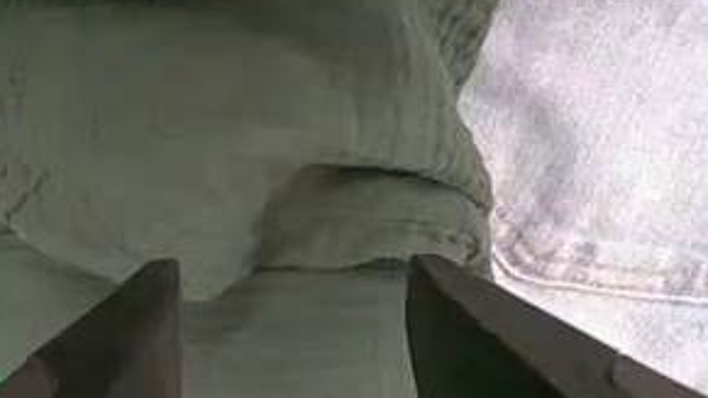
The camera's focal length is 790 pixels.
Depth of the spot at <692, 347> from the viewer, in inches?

The distance between the lens and the spot at <692, 347> is 10.9 inches.

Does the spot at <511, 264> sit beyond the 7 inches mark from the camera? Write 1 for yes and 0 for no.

1

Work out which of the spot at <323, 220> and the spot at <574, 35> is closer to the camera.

Between the spot at <323, 220> and the spot at <574, 35>, the one closer to the camera is the spot at <323, 220>.

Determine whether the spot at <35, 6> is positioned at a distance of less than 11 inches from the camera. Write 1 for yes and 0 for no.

1

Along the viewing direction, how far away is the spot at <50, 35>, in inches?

The image puts the spot at <50, 35> at a depth of 7.2 inches.

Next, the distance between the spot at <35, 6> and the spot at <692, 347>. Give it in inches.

distance from the spot at <35, 6> to the spot at <692, 347> is roughly 8.9 inches

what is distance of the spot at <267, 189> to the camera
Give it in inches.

Relative to the camera, the spot at <267, 189> sits at a depth of 7.1 inches.

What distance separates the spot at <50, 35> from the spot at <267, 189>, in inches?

The spot at <50, 35> and the spot at <267, 189> sit about 2.6 inches from each other.

